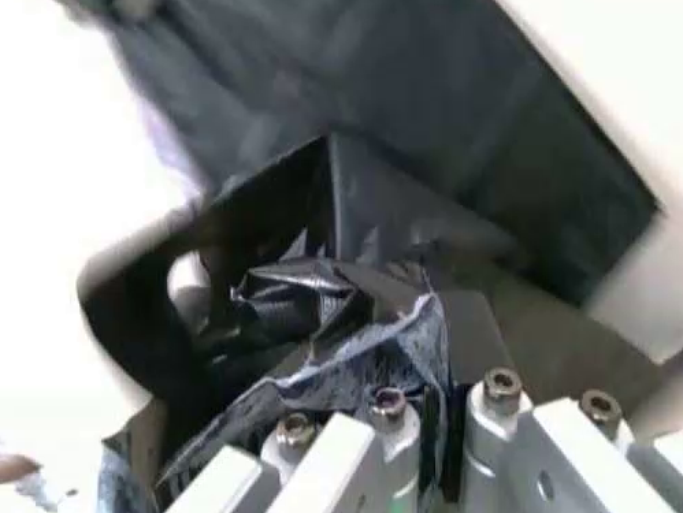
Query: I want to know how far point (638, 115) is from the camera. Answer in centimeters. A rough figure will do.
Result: The camera is 31 cm from point (638, 115).
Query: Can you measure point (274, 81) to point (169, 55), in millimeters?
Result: About 80 mm, straight-line.
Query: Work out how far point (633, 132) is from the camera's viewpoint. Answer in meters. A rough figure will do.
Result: It's 0.31 m away.
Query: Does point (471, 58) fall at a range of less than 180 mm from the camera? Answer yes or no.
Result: no
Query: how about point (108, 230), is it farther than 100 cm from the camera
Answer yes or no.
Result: no
